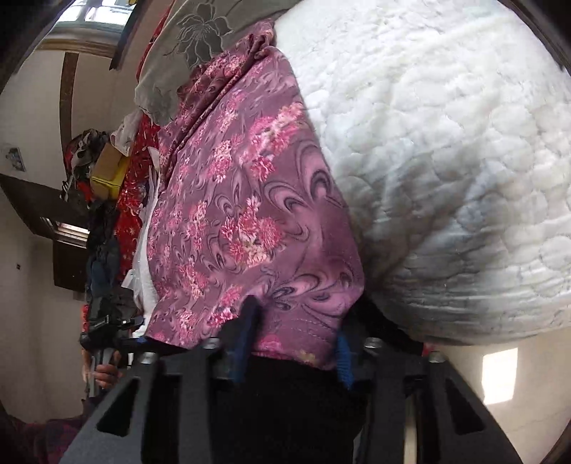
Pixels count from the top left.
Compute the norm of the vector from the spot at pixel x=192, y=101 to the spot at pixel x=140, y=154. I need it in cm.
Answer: Roughly 60.6 centimeters.
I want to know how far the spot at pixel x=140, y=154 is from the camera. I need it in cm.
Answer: That's 76.2 centimeters.
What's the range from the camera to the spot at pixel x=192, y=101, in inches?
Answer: Approximately 14.6 inches.
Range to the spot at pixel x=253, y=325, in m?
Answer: The spot at pixel x=253, y=325 sits about 0.099 meters away.
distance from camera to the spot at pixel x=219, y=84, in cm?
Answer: Close to 26.6 centimeters.
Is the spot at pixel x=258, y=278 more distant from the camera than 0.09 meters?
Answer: Yes
